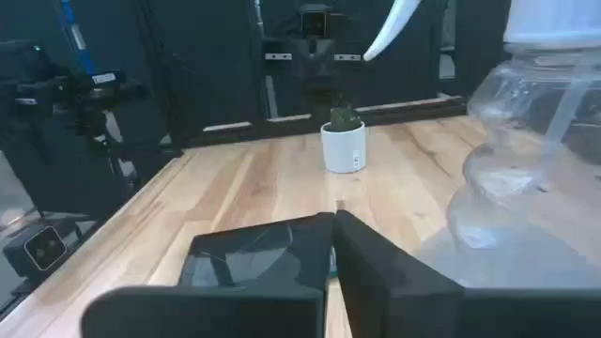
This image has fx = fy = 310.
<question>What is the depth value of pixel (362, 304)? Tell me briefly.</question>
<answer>The z-distance from the camera to pixel (362, 304) is 7.3 cm.</answer>
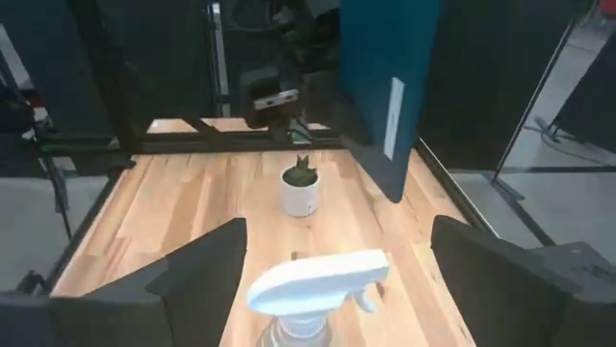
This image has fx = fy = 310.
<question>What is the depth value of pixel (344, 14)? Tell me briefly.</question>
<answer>The z-distance from the camera to pixel (344, 14) is 25.5 cm.</answer>
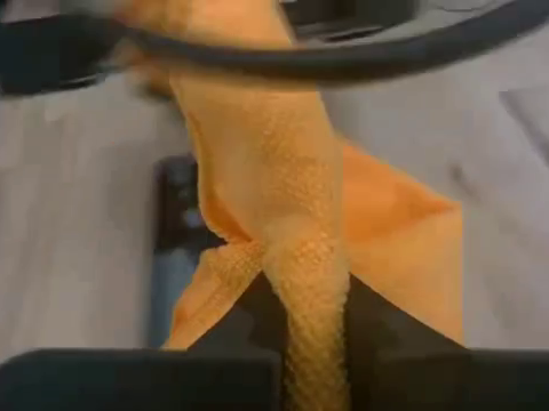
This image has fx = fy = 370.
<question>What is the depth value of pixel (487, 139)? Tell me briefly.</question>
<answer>The z-distance from the camera to pixel (487, 139) is 21.6 cm.</answer>
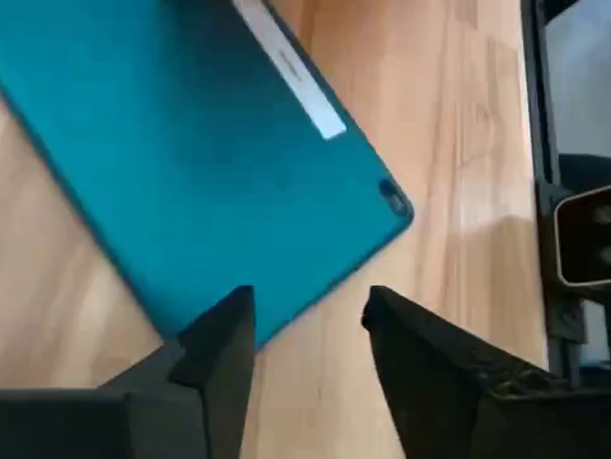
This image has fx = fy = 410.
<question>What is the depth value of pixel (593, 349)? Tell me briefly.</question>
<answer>The z-distance from the camera to pixel (593, 349) is 18.9 cm.</answer>
